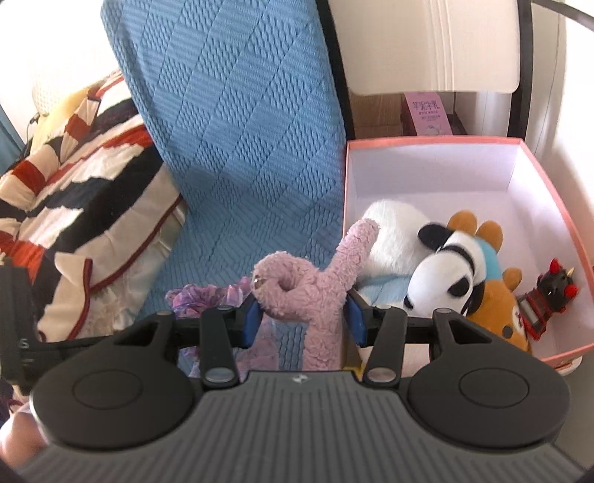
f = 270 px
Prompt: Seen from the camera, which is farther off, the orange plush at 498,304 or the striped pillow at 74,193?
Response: striped pillow

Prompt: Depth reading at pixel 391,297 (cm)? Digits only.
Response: 24.0

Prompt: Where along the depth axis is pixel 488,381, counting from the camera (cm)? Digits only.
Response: 4.8

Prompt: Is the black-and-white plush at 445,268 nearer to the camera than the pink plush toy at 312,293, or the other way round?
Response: pink plush toy

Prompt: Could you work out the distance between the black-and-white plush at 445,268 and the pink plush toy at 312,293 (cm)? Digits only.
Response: 12.5

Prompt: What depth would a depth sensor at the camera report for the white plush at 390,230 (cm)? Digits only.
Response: 27.0

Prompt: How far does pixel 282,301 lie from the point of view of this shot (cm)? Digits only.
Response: 11.4

